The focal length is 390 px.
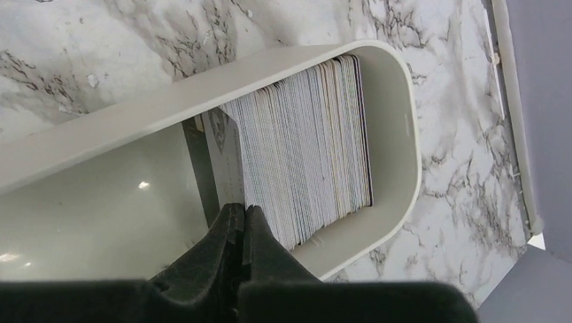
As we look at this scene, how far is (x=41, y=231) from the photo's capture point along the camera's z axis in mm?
182

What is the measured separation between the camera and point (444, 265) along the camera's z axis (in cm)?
38.7

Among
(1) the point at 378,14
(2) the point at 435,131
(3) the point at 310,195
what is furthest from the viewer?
(2) the point at 435,131

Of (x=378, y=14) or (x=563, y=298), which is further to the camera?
(x=563, y=298)

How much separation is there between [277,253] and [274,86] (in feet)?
0.310

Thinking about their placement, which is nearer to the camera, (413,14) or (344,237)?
(344,237)

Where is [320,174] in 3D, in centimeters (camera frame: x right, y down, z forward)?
(1.7, 0.7, 19.7)

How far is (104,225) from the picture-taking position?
0.651ft

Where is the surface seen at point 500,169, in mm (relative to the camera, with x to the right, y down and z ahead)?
(217, 8, 402)

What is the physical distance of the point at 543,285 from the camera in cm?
47.5

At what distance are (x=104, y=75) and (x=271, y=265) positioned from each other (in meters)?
0.146

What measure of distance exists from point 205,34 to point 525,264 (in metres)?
0.482

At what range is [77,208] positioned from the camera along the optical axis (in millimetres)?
189

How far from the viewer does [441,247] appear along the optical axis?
37.6cm

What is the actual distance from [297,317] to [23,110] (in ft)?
0.610

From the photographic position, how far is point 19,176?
0.364ft

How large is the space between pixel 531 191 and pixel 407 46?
0.279 metres

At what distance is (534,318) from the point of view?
0.449 m

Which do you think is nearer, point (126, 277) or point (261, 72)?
point (261, 72)

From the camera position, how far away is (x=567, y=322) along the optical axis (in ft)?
1.420

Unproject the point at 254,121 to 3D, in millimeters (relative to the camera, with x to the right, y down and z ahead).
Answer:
(-14, -17, 165)

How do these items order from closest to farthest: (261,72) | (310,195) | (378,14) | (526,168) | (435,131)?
1. (261,72)
2. (310,195)
3. (378,14)
4. (435,131)
5. (526,168)

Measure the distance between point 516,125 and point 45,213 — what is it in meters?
0.421
